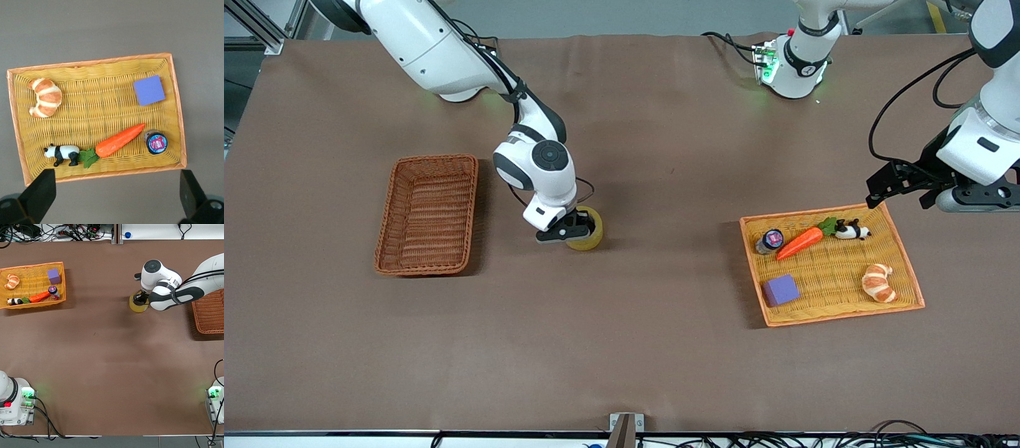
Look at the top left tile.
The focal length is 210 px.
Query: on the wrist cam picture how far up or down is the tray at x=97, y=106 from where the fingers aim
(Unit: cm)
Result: Up by 1.7 centimeters.
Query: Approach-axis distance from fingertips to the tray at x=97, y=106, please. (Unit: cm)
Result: 40.2 centimeters.
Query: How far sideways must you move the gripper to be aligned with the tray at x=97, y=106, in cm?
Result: Left by 8.0 centimeters.
